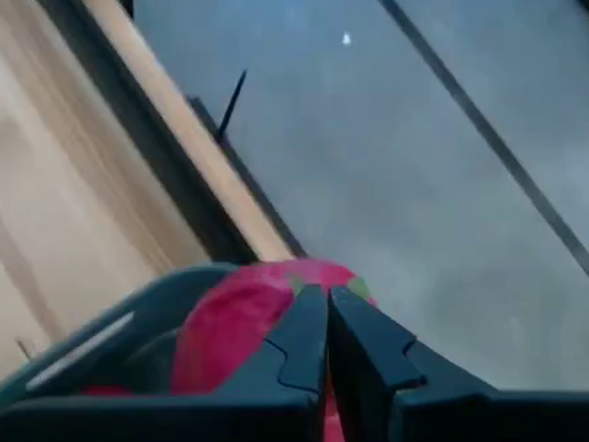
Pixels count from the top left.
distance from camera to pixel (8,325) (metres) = 0.22
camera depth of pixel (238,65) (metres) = 1.41
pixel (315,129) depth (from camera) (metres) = 1.43
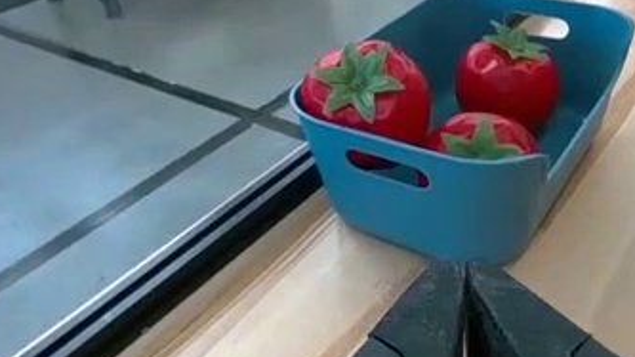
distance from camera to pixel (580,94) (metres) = 0.41
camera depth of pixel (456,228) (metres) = 0.29
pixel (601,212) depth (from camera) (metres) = 0.34
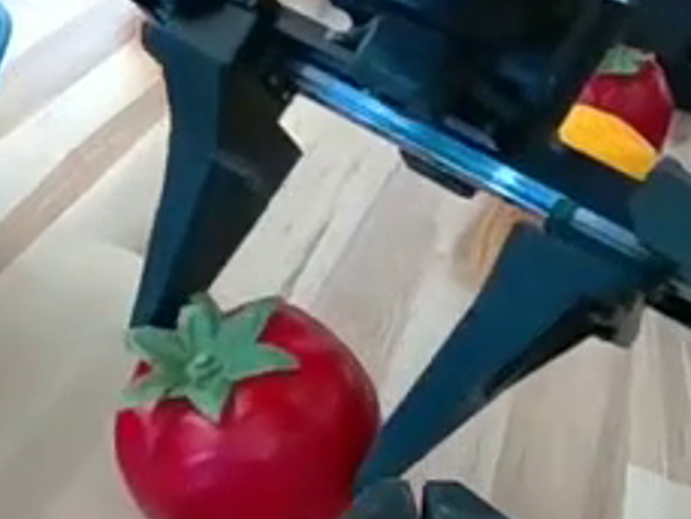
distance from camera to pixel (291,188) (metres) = 0.43
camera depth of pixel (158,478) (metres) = 0.22
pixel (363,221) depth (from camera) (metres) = 0.42
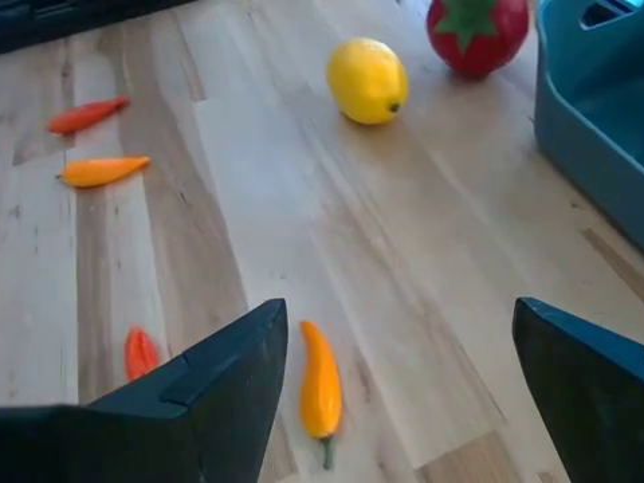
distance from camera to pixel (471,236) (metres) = 0.23
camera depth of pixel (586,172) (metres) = 0.22
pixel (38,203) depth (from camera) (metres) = 0.31
